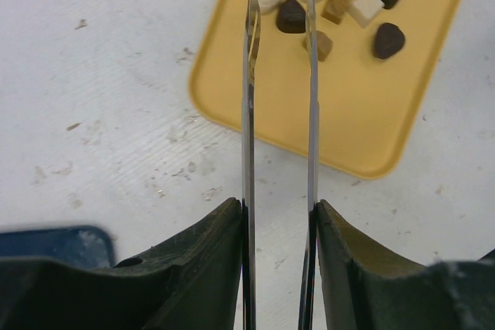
1. If a plan requires the cream cube at column 365, row 14 to be right of the gripper in the camera view, is that requirement met?
1) yes
2) no
1)
2. If the cream cube at column 365, row 14 gets towed away from the middle of the image, which side goes last, right or left?
1) left
2) right
1)
